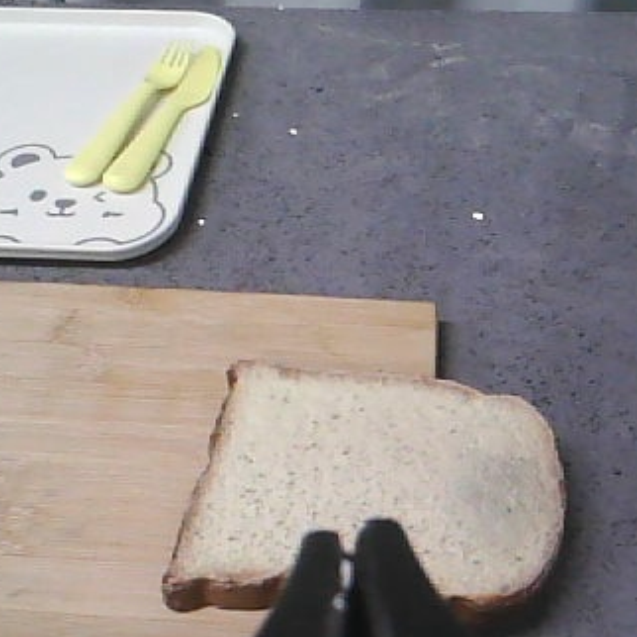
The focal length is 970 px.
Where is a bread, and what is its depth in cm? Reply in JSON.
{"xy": [313, 450], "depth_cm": 37.4}
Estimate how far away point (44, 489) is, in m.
0.384
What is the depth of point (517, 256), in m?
0.507
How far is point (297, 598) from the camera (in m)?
0.094
